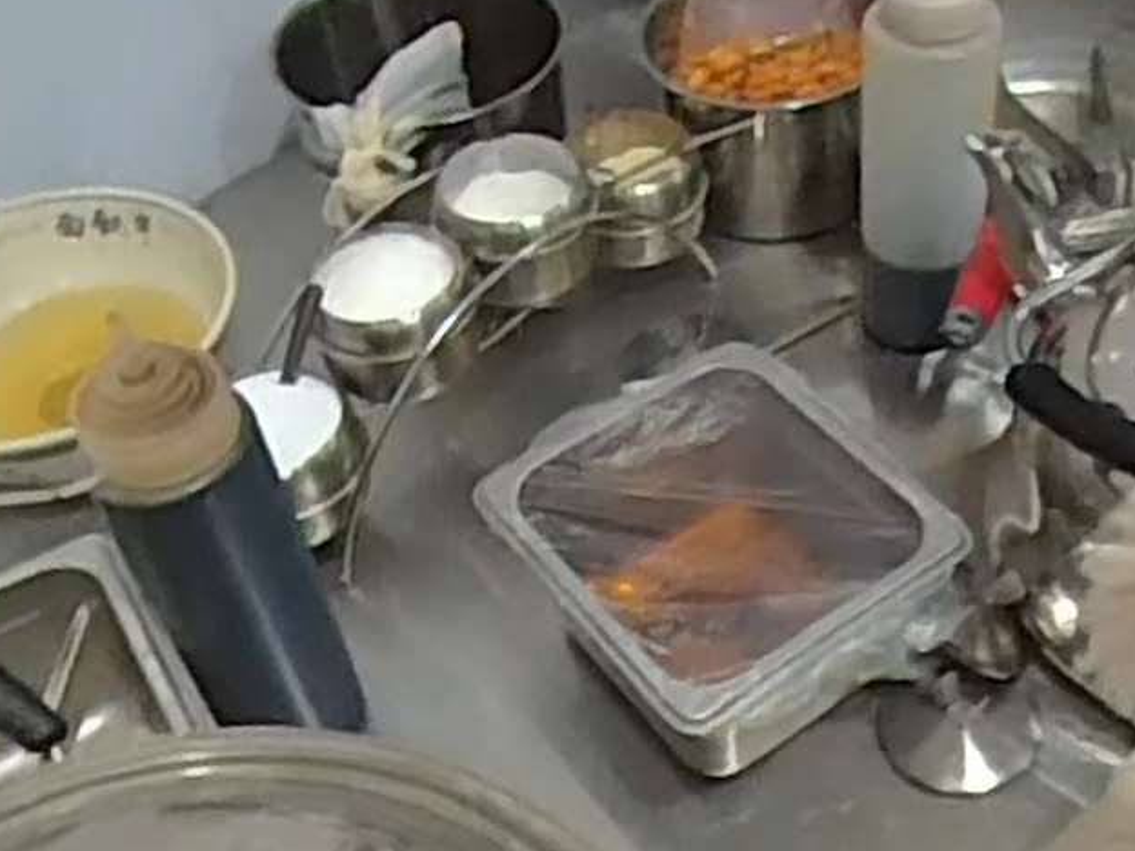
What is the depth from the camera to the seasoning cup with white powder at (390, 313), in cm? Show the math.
Opposite edges: (386, 223), (386, 400)
Actual size parallel to the image plane ≈ 9.1 cm
Size in pixels = 400 − 223 = 177 px
Focal length ≈ 1460 px
Depth = focal length × actual size / size in pixels = 1460 × 9.1 / 177 = 75.1 cm
